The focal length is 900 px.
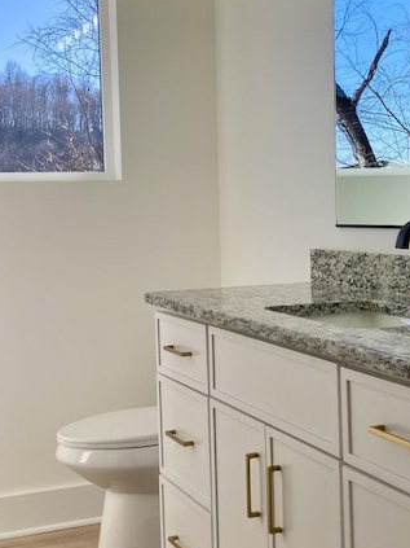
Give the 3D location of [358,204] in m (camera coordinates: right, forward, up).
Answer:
(0.46, 2.66, 0.21)

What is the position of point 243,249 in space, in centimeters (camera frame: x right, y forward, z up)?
(15, 343, 9)

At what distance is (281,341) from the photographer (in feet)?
6.34

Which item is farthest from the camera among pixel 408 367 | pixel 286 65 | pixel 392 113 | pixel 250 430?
pixel 286 65

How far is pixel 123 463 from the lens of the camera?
285 centimetres

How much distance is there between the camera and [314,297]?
2575 millimetres

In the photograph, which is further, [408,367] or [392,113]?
[392,113]

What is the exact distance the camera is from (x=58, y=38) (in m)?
3.39

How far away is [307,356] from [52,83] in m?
1.94

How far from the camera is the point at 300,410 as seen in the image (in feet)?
6.24

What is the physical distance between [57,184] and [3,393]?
790 millimetres

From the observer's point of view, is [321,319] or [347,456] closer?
[347,456]

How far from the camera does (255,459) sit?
2.13 m

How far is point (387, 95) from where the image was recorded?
2.56m

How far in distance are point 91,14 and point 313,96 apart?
1065mm

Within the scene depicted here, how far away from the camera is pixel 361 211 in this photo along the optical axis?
8.70ft

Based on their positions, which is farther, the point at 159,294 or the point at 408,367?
the point at 159,294

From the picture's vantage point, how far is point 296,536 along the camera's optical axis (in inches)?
76.4

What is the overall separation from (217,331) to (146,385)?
1.31m

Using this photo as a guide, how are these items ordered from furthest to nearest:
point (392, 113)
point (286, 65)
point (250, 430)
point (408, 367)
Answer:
point (286, 65)
point (392, 113)
point (250, 430)
point (408, 367)

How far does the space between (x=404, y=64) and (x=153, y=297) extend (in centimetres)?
98

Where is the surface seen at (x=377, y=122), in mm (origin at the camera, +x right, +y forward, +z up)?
(498, 2589, 438)

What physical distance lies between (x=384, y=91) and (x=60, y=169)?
1.38m
